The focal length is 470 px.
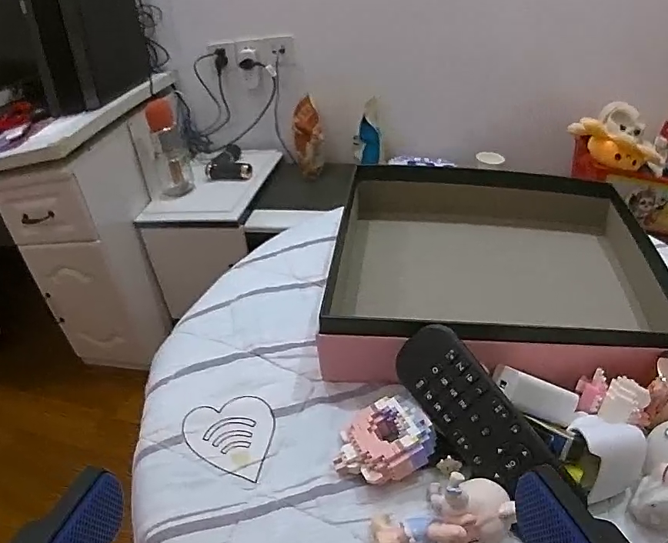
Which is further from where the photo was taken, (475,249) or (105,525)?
(475,249)

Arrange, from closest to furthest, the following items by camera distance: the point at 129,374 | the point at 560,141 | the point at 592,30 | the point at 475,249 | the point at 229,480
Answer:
the point at 229,480 → the point at 475,249 → the point at 592,30 → the point at 560,141 → the point at 129,374

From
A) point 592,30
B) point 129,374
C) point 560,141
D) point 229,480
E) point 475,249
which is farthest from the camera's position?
point 129,374

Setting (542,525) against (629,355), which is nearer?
(542,525)

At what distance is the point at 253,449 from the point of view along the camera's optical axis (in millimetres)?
286

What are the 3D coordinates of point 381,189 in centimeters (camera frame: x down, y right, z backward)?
(-8.6, 4.9, -49.0)

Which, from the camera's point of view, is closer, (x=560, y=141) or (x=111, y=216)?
(x=111, y=216)

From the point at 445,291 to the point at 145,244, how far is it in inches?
39.12

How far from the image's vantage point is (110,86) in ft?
3.447

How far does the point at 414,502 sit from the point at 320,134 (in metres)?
1.140

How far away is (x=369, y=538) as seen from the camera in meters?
0.235

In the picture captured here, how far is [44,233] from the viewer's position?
1005 mm

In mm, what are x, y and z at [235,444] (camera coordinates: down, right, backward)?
(112, -64, -289)

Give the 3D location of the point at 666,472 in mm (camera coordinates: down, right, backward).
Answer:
(107, 193, -205)

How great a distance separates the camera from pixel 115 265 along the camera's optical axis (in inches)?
42.78

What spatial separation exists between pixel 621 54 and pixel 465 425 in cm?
122.4

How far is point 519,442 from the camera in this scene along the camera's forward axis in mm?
239

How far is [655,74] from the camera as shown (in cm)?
100.0

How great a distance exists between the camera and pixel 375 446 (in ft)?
0.858

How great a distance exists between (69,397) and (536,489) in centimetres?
148.4

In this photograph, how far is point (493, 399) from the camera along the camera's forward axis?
25.3 centimetres

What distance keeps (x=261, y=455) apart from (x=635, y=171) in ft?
3.551

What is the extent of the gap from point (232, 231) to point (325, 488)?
0.916 metres
